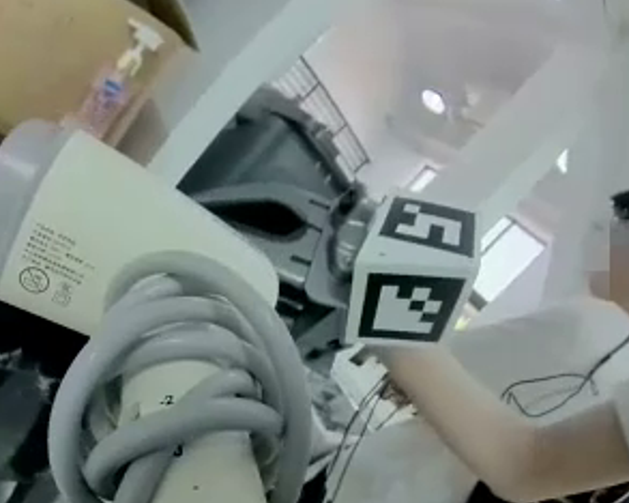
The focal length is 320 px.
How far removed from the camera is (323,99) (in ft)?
17.721

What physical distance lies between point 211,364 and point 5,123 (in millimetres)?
582

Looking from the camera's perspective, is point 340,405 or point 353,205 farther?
point 340,405

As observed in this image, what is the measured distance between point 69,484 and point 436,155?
6.153 m

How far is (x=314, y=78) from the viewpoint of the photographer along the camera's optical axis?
17.191 ft

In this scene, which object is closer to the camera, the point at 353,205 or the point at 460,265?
the point at 460,265

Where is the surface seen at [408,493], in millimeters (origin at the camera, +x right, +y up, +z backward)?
(185, -374, -455)

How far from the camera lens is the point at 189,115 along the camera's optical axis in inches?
30.07

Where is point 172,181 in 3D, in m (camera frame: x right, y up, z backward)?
(-0.348, 0.196, -0.814)

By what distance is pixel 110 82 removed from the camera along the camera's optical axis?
1.344 feet

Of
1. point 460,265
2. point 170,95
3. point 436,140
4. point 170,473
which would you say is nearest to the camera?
point 170,473

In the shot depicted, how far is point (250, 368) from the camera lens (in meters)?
0.089

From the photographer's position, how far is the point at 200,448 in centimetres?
6.8

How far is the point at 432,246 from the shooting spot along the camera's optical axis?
0.607 ft

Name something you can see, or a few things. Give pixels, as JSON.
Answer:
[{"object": "grey cord", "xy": [127, 334]}]

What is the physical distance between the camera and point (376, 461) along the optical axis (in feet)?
1.799

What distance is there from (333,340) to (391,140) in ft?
19.369

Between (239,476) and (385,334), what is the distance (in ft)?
0.478
